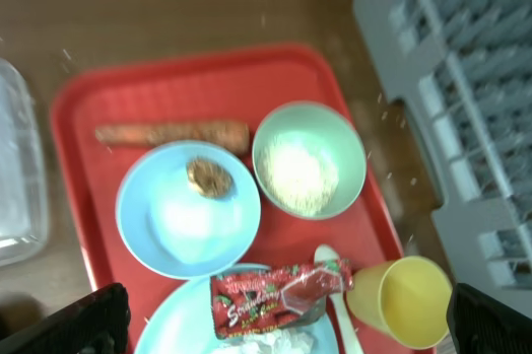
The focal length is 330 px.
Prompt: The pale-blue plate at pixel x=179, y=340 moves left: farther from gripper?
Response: yes

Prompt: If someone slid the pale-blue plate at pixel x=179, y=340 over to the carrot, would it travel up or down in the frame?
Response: up

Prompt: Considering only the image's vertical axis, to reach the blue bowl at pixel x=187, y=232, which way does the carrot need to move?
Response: down

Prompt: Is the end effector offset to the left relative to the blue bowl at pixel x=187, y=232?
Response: no

